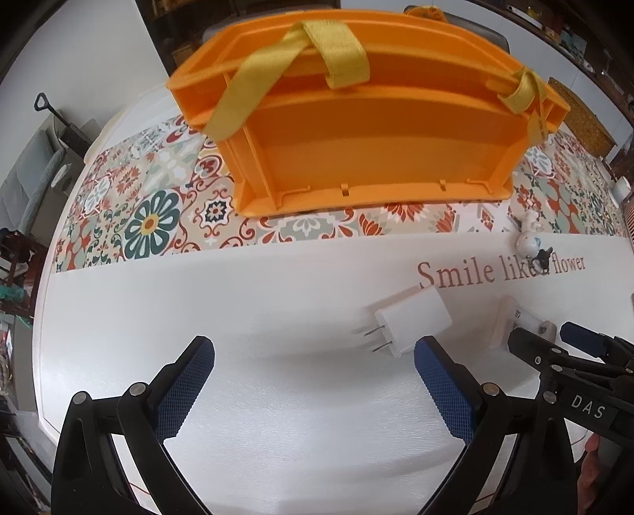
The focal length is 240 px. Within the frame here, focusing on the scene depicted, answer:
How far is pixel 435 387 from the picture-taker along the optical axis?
8.3cm

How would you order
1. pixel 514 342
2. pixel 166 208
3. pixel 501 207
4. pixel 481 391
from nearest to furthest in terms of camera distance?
pixel 481 391, pixel 514 342, pixel 501 207, pixel 166 208

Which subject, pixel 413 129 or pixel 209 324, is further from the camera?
pixel 209 324

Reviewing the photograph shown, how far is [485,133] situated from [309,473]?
0.978 feet

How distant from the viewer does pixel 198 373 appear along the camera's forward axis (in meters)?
0.088

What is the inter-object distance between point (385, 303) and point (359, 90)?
0.488 feet

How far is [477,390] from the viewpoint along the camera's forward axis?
0.207 ft

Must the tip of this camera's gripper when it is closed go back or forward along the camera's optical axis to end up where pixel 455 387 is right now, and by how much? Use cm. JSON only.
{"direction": "back", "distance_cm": 6.3}

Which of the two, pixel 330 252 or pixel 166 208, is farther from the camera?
pixel 166 208

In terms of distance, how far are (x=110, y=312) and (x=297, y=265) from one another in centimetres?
22.1

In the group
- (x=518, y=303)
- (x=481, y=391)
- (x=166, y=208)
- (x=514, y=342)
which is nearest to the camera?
(x=481, y=391)

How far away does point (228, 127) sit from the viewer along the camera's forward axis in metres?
0.116

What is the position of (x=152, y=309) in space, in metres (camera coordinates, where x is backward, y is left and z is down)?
(-0.196, 0.157, 0.039)

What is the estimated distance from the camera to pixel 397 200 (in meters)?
0.198

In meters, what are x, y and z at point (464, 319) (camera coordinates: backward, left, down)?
(-0.170, -0.124, 0.041)

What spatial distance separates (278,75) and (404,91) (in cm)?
7.1

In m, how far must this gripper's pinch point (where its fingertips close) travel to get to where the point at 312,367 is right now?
0.054

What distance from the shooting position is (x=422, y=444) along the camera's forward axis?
0.138 m

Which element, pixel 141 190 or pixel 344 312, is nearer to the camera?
pixel 344 312

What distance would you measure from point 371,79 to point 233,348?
8.16 inches

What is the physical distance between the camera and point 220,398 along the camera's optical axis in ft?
0.539

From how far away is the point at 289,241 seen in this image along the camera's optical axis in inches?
8.21

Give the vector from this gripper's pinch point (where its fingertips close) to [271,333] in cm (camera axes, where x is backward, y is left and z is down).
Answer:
(-5.1, 3.3, 1.4)

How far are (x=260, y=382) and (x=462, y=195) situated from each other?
0.794 ft

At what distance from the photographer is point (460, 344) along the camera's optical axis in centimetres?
16.4

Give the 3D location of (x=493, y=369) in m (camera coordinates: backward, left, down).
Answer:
(-0.151, -0.151, 0.084)

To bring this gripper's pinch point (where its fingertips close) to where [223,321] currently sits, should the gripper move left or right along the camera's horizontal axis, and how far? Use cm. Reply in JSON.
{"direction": "left", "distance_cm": 7.5}
